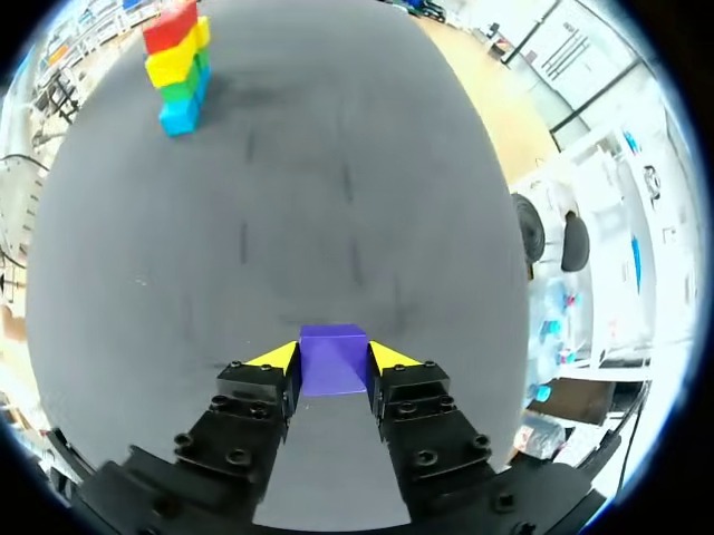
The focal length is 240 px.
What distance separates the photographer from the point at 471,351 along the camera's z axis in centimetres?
18.6

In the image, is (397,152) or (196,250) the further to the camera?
(397,152)

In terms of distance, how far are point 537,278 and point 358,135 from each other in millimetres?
1115

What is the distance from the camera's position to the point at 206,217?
0.531 ft

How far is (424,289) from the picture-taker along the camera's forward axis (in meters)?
0.187

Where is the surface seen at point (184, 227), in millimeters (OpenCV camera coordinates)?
(-125, -26, 157)

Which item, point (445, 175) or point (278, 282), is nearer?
point (278, 282)

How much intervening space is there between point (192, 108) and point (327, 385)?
0.810ft

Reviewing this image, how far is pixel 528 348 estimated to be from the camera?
0.663ft

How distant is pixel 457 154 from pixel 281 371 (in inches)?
10.55

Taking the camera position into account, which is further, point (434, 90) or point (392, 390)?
point (434, 90)

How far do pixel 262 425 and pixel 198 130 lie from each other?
241mm

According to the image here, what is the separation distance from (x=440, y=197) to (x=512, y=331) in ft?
0.547

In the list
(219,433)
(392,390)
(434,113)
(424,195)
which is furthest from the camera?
(434,113)

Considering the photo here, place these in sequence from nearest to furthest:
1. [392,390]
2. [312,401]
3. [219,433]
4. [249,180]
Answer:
1. [219,433]
2. [392,390]
3. [312,401]
4. [249,180]

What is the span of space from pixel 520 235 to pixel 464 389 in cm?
18.9

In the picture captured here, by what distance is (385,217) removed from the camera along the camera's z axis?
7.51 inches

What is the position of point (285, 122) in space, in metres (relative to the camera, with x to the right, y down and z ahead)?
(-0.054, -0.130, 0.190)

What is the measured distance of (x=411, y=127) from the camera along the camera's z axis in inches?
8.62

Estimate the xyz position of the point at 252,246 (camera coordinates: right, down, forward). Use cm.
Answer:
(-6.6, -1.0, 16.6)

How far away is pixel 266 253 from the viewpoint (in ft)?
0.547

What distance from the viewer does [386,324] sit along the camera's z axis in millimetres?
175

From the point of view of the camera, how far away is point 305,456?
141 millimetres
